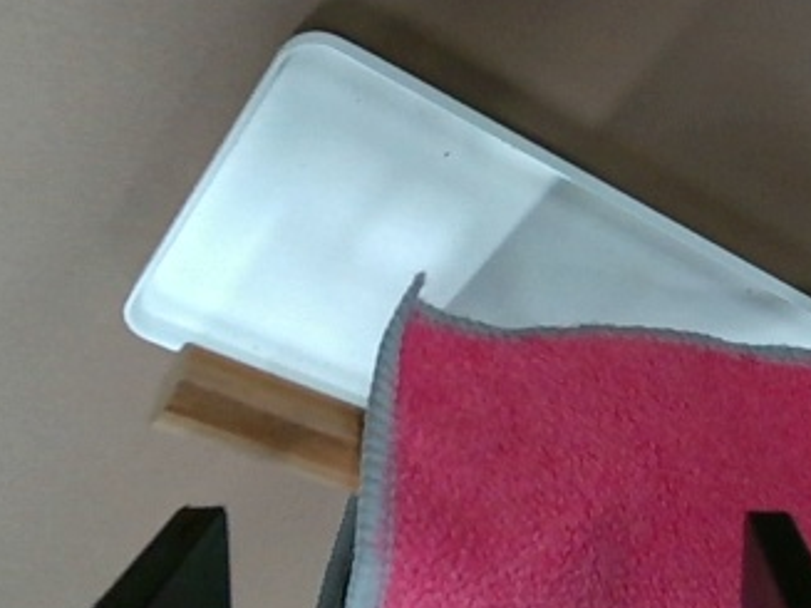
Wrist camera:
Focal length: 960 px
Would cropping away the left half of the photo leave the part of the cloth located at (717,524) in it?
yes
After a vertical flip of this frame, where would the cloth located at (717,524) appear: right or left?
right
